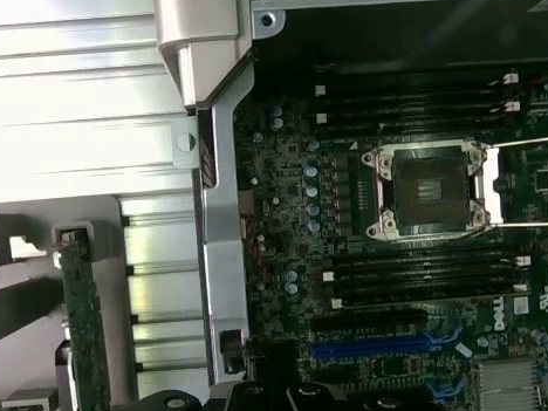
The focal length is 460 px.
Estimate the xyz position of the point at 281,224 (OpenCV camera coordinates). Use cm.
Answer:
(0.5, 1.4, 35.3)

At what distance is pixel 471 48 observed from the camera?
0.32 meters

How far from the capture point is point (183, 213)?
1.198 ft

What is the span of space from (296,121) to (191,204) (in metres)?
0.10

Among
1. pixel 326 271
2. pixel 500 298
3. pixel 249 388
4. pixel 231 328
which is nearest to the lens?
pixel 249 388

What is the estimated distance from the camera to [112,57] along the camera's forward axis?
36.1 cm

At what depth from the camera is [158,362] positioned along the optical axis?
0.36 metres

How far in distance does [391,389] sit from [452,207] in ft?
0.49

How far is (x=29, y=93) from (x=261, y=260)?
227mm

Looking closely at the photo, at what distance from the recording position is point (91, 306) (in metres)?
0.32

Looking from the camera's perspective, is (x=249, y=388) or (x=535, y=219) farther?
(x=535, y=219)

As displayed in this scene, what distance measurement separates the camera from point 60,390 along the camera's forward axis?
0.918 feet

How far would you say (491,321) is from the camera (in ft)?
1.20

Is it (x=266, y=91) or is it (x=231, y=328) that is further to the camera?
(x=266, y=91)

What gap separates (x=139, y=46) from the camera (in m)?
0.36

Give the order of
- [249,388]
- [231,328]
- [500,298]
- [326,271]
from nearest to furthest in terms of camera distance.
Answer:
[249,388]
[231,328]
[326,271]
[500,298]

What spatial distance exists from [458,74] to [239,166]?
0.18 meters

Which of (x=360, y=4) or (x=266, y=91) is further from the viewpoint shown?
(x=266, y=91)

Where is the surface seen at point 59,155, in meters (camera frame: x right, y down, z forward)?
(-0.172, -0.040, 0.358)

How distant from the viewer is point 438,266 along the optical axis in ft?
1.18

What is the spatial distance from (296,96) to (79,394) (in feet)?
0.84

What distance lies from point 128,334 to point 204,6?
26.2 centimetres

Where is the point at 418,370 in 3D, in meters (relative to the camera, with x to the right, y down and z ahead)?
(0.112, 0.129, 0.361)
